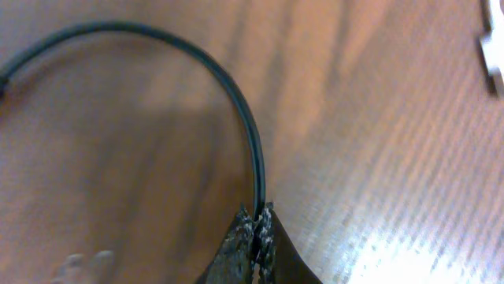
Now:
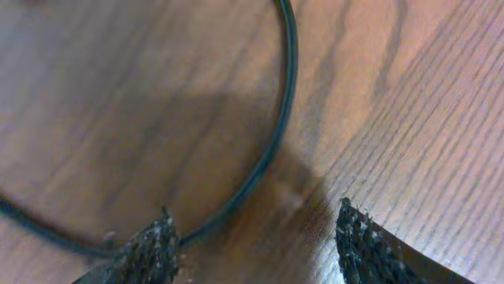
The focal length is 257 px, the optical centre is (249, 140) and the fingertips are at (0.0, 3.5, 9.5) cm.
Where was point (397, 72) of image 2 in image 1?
[347, 63]
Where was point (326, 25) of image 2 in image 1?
[272, 22]
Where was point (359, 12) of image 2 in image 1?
[304, 5]
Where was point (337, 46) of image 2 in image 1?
[285, 42]
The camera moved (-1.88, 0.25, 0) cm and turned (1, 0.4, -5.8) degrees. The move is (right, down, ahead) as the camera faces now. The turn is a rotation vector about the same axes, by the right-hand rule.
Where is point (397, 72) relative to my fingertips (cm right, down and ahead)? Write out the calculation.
Same point in image 1: (347, 63)
Lens distortion: small
With the camera's turn undone = (347, 63) rotated by (-1, -0.4, 5.8) degrees = (351, 78)
Shift in x = 351 - 397 = -46 px
Pixels from centre = 351 - 249 = 102 px
Depth = (focal length × move right - pixels from centre × move ahead) / shift = (257 × (-1.88) - 102 × 0) / (-46) = (-483.16 - 0) / (-46) = -483.16 / (-46) = 10.5 cm
Right of the camera = (x - centre x) × depth / focal length = (397 - 249) × 10.5 / 257 = 6.0 cm
Down from the camera = (y - centre y) × depth / focal length = (72 - 140) × 10.5 / 257 = -2.8 cm
Offset = (right, down, depth) - fingertips = (6.0, -2.8, 10.5) - (0.0, 3.5, 9.5) = (6.0, -6.3, 1.0) cm
Between the fingers? no
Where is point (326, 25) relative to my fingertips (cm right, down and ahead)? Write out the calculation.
Same point in image 1: (272, 22)
Lens distortion: small
With the camera's turn undone = (272, 22) rotated by (-1, -0.4, 5.8) degrees = (282, 30)
Shift in x = 282 - 326 = -44 px
Pixels from centre = 282 - 249 = 33 px
Depth = (focal length × move right - pixels from centre × move ahead) / shift = (257 × (-1.88) - 33 × 0) / (-44) = (-483.16 - 0) / (-44) = -483.16 / (-44) = 11.0 cm
Right of the camera = (x - centre x) × depth / focal length = (326 - 249) × 11.0 / 257 = 3.3 cm
Down from the camera = (y - centre y) × depth / focal length = (25 - 140) × 11.0 / 257 = -4.9 cm
Offset = (right, down, depth) - fingertips = (3.3, -4.9, 11.0) - (0.0, 3.5, 9.5) = (3.3, -8.4, 1.5) cm
Between the fingers? no
